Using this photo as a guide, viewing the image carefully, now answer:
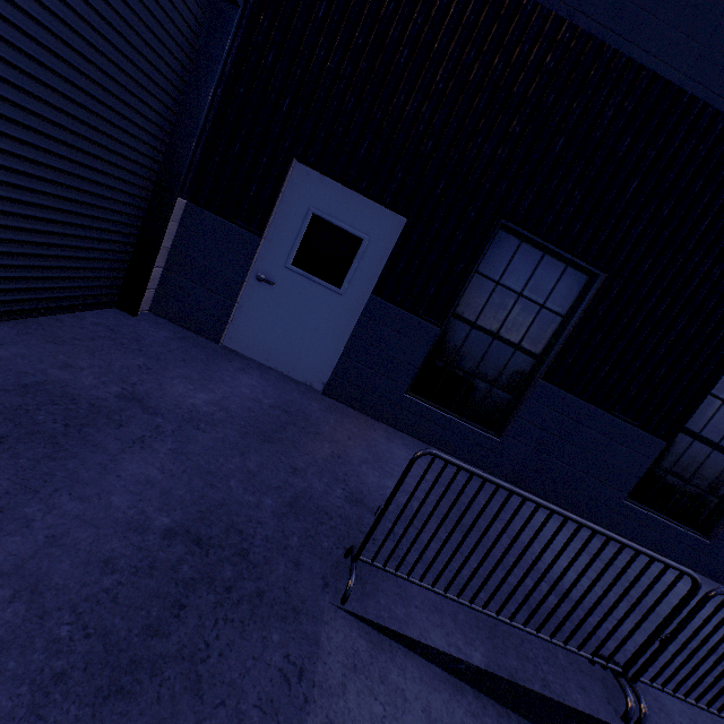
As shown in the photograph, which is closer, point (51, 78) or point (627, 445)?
point (51, 78)

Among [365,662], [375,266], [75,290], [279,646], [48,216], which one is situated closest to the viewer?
[279,646]

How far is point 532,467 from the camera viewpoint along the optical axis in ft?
16.6

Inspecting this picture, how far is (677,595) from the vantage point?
4.31m

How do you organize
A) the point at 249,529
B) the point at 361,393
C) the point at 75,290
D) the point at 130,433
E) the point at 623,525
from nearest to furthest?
1. the point at 249,529
2. the point at 130,433
3. the point at 75,290
4. the point at 361,393
5. the point at 623,525

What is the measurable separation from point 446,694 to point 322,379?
3.51m

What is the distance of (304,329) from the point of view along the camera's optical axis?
15.8ft

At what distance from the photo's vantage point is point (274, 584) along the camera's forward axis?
1.98 m

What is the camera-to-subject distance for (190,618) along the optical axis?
163 cm

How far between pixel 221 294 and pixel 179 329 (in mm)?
706

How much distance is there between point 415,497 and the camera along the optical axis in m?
3.56

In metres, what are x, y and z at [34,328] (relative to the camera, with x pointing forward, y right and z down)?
(3.16, -2.86, -0.29)

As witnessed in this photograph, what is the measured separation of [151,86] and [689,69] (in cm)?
559

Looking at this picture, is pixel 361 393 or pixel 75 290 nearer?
pixel 75 290

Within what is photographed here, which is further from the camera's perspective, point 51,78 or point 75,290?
point 75,290

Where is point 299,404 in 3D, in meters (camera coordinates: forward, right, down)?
(4.28, -0.74, 0.50)

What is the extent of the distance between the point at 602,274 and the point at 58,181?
568 centimetres

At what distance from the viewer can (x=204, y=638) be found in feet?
5.19

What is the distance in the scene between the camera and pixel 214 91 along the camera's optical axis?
3.95 metres

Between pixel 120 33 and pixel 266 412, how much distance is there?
336 centimetres

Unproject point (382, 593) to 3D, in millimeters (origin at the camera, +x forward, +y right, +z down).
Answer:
(2273, 131, 1453)

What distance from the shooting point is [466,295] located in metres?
4.70

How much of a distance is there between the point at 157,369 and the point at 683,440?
674cm
